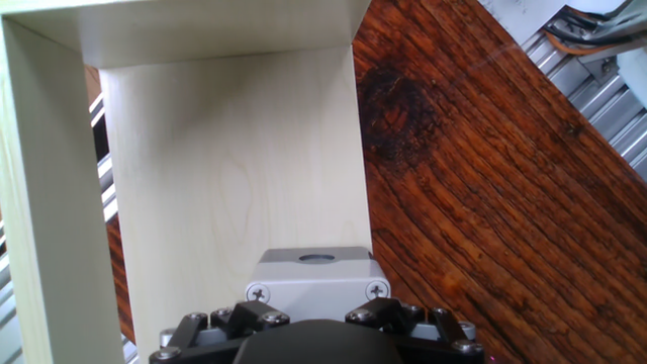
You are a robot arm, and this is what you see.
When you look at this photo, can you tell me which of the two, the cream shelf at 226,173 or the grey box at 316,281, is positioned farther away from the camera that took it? cream shelf
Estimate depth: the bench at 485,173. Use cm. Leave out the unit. 58.5
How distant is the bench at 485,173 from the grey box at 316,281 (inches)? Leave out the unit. 16.2
